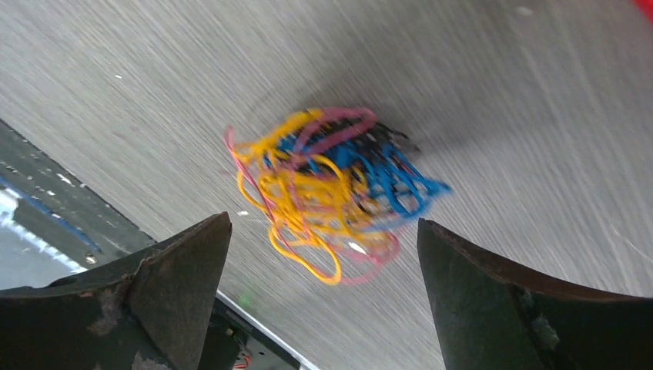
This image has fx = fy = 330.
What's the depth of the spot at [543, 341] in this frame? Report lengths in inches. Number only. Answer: 2.5
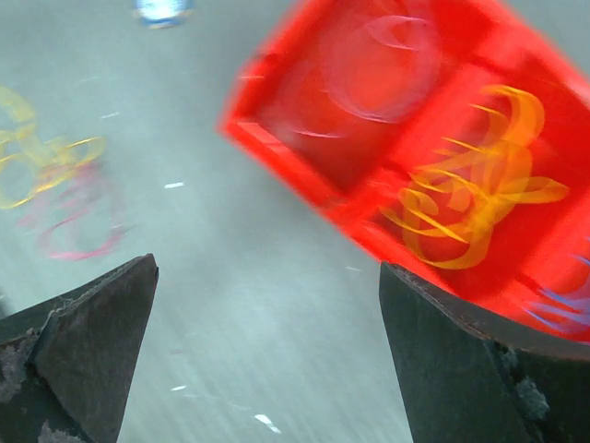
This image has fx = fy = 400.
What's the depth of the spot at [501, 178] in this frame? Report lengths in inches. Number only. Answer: 13.5
